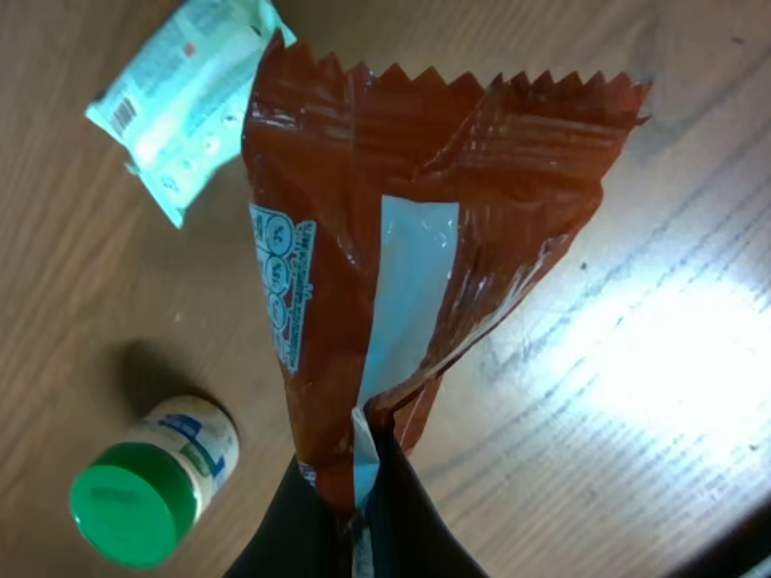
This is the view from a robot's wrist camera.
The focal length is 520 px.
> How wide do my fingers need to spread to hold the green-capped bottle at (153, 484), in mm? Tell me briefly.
Edge to edge, the green-capped bottle at (153, 484) spans 61 millimeters.
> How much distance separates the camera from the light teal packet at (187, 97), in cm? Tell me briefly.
The range from the camera to the light teal packet at (187, 97) is 27.0 centimeters.
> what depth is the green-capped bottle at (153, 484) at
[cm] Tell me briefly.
Measured from the camera, the green-capped bottle at (153, 484) is 27.3 centimeters away.
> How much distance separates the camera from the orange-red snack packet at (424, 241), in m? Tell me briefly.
Measured from the camera, the orange-red snack packet at (424, 241) is 0.071 meters away.
